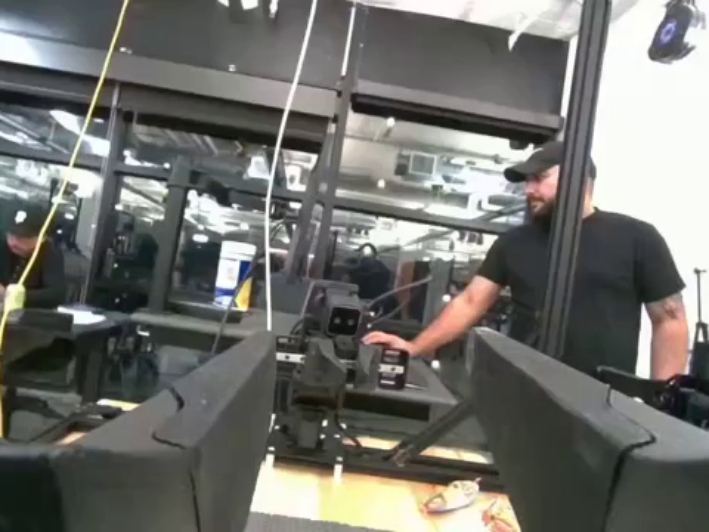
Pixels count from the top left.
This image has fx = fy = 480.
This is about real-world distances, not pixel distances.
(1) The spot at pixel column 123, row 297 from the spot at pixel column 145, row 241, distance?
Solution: About 0.35 m
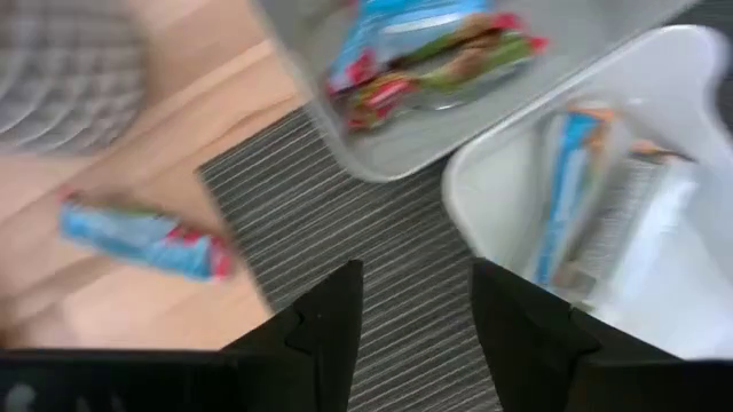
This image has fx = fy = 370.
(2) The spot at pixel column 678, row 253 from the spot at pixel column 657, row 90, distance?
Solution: About 0.10 m
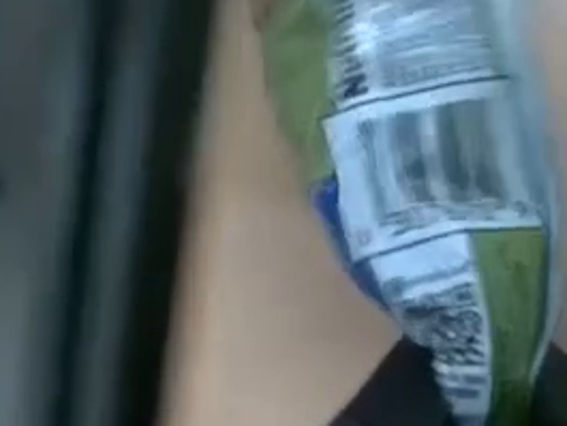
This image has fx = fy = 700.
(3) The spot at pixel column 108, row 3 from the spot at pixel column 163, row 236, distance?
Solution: About 0.04 m
